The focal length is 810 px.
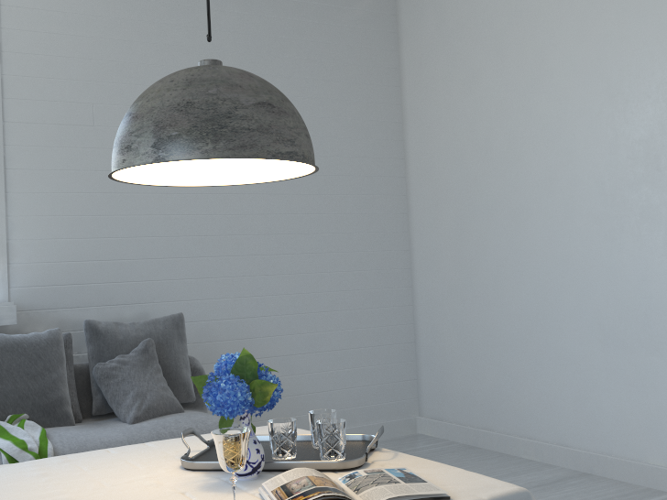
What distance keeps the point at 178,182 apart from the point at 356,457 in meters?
1.03

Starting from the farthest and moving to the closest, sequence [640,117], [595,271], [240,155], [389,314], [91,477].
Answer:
[389,314]
[595,271]
[640,117]
[91,477]
[240,155]

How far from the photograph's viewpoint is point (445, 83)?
240 inches

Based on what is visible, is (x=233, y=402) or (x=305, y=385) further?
(x=305, y=385)

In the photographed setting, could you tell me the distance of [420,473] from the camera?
229 centimetres

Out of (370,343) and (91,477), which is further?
(370,343)

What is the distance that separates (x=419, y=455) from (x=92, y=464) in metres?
3.45

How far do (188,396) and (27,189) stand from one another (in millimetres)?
1651

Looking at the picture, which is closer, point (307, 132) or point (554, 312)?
point (307, 132)

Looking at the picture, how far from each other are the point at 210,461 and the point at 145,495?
0.37m

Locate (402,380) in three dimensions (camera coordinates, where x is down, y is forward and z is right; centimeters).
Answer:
(103, 645, 55)

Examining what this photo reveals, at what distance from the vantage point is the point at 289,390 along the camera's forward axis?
594 cm

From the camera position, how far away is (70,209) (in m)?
5.22

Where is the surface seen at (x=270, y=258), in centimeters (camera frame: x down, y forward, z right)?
(6, 592, -46)

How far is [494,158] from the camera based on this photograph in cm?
565

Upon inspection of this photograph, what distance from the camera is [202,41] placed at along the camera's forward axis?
5748mm

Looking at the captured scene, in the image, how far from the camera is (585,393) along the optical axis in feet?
16.4

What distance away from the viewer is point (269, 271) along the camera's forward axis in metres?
5.91

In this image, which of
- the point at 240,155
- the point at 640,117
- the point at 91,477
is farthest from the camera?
the point at 640,117

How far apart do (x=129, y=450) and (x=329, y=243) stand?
3498 mm

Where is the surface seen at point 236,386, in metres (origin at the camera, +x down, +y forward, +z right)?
(0.38, 2.25, -0.27)

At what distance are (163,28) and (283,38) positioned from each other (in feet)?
3.07

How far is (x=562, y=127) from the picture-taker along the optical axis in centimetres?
510
